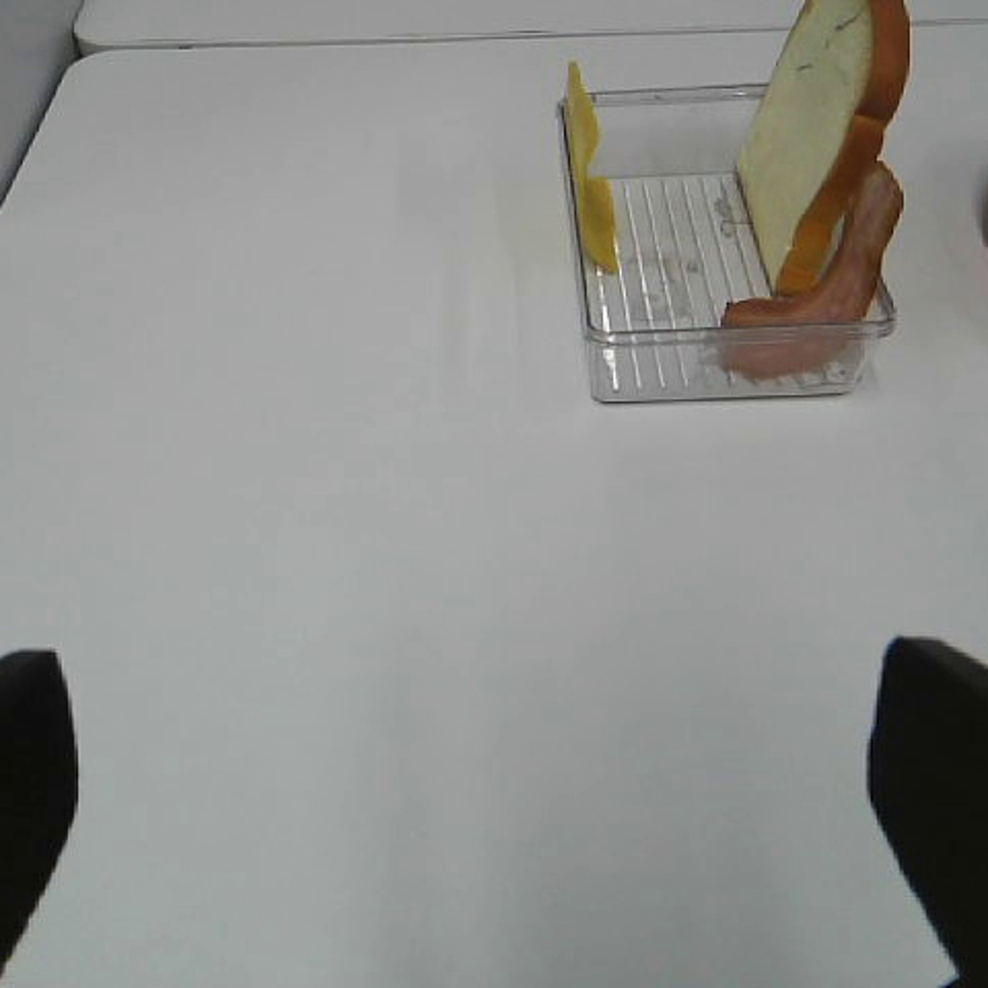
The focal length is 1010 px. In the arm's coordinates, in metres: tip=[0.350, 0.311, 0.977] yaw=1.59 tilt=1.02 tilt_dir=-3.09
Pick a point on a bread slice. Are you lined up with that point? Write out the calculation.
Bread slice: at (812, 145)
Going straight down, the gripper lands: below the image
Error right in the image ≈ 0.157 m
Error up in the image ≈ 0.360 m
Image right, in the arm's axes = (cos(yaw), sin(yaw)) = (cos(1.59), sin(1.59)) = (-0.019, 1.000)
Image up, in the arm's axes = (-sin(yaw), cos(yaw)) = (-1.000, -0.019)
Move = error right · image right + error up · image up = 0.157 · (-0.019, 1.000) + 0.360 · (-1.000, -0.019) = (-0.363, 0.150) m
Goal = tip + move = (0.350, 0.311) + (-0.363, 0.150) = (-0.013, 0.461) m
Distance to move = √((-0.363)² + 0.150²) = 0.393 m
Lined up (within 0.02 m)? 0.393 ≥ 0.02, so no
